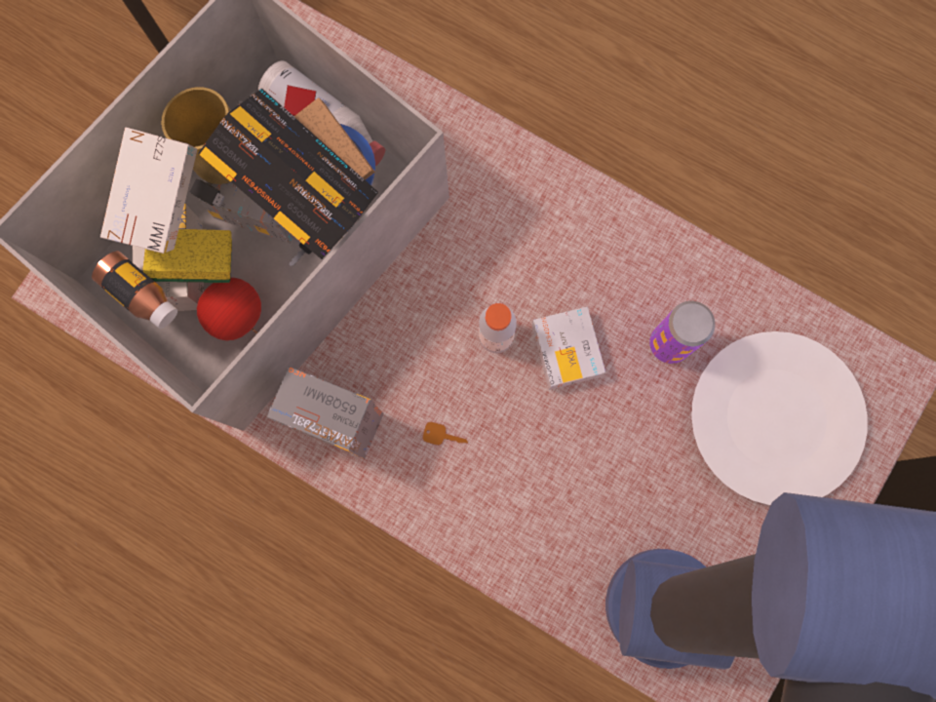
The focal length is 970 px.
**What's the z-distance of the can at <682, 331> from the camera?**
The can at <682, 331> is at a depth of 110cm.

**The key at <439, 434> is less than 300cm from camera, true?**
Yes.

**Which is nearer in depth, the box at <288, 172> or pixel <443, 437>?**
Looking at the box at <288, 172> and pixel <443, 437>, what sits nearer the lens is the box at <288, 172>.

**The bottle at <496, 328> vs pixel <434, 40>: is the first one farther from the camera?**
No.

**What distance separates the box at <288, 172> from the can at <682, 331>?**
distance from the box at <288, 172> to the can at <682, 331> is roughly 47cm

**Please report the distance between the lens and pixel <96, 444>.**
In camera coordinates, pixel <96, 444> has a depth of 186cm.

